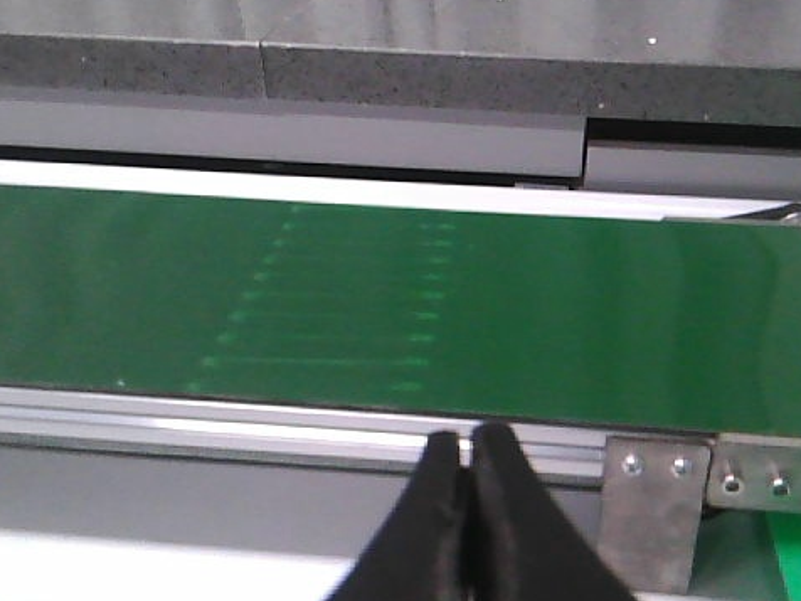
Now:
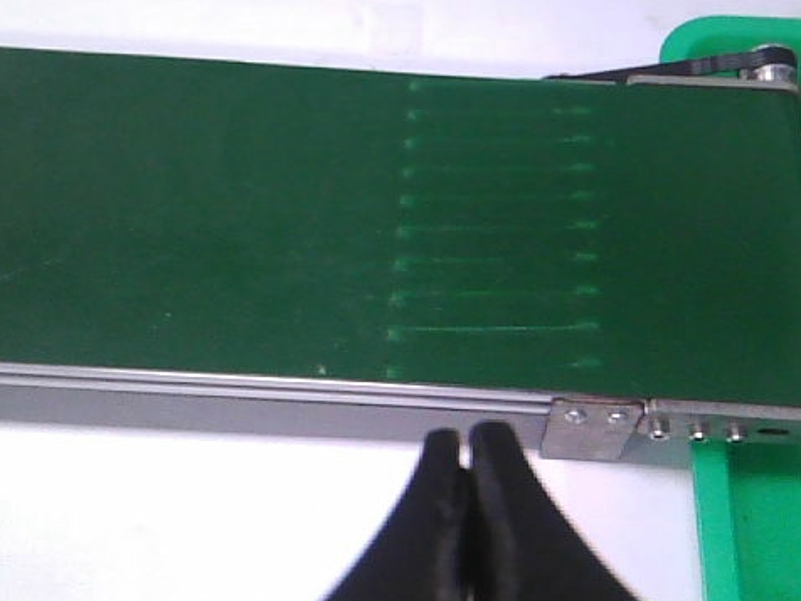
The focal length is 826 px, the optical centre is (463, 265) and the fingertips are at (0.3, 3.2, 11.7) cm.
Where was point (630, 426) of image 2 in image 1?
[698, 492]
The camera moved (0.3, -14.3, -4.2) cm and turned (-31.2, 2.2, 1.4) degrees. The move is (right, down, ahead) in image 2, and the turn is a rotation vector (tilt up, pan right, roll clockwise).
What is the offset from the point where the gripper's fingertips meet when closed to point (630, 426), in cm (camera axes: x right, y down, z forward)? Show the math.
Same point in image 1: (698, 492)
Lens distortion: small
Corrected for the turn = (698, 492) rotated by (31.2, -2.2, -1.4) degrees = (664, 25)
Shift in y = 25 - 426 = -401 px
Pixels from centre = 25 - 265 = -240 px
Depth = (focal length * move down - pixels from centre * move ahead) / shift = (826 * (-14.3) - (-240) * (-4.2)) / (-401) = (-11811.8 - 1008) / (-401) = -12819.8 / (-401) = 32.0 cm
Right of the camera = (x - centre x) * depth / focal length = (630 - 463) * 32.0 / 826 = 6.5 cm
Down from the camera = (y - centre y) * depth / focal length = (426 - 265) * 32.0 / 826 = 6.2 cm
Offset = (right, down, depth) - fingertips = (6.5, 6.2, 32.0) - (0.3, 3.2, 11.7) = (6.2, 3.0, 20.3) cm
Between the fingers? no
